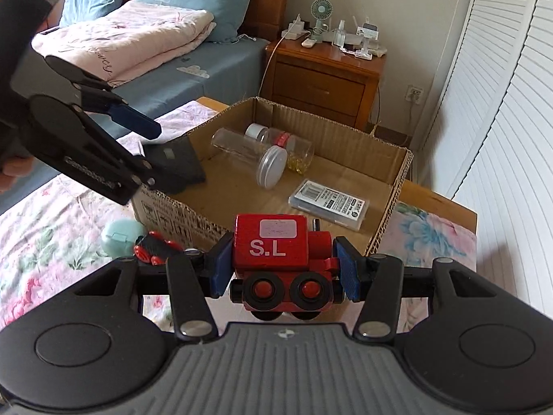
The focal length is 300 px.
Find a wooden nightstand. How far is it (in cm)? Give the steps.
Pixel: (326, 82)
Edges: (271, 61), (375, 94)
Apparent span = √((375 − 271)² + (94 − 61)²) = 109 px
True span ≈ 43.3 cm
Depth = focal length × true span / apparent span = 300 × 43.3 / 109 = 119.2 cm
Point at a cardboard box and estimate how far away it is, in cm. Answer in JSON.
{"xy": [353, 162], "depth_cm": 42.7}
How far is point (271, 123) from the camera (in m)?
0.458
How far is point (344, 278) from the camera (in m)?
0.111
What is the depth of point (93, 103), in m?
0.208
